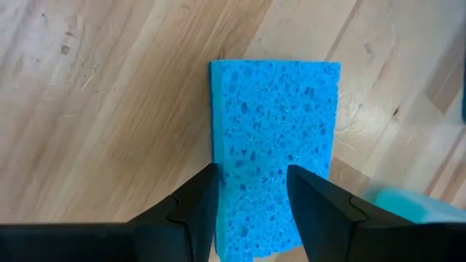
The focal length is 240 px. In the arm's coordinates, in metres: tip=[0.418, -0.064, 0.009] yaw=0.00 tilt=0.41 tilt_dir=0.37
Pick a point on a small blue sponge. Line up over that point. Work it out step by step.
Small blue sponge: pixel (277, 116)
Where the gripper would land: (256, 174)
Gap right in the picture ≈ 0.008 m
Gap up in the picture ≈ 0.028 m
Picture right, in the arm's axes = (cos(yaw), sin(yaw)) = (cos(0.00), sin(0.00)) = (1.000, 0.000)
Picture up, in the arm's axes = (-sin(yaw), cos(yaw)) = (0.000, 1.000)
Move = gap right · picture right + gap up · picture up = 0.008 · (1.000, 0.000) + 0.028 · (0.000, 1.000) = (0.008, 0.028) m
New position = tip + move = (0.418, -0.064) + (0.008, 0.028) = (0.426, -0.036) m
Distance to move = √(0.008² + 0.028²) = 0.029 m
Lined up already (within 0.02 m)? 0.029 ≥ 0.02, so no
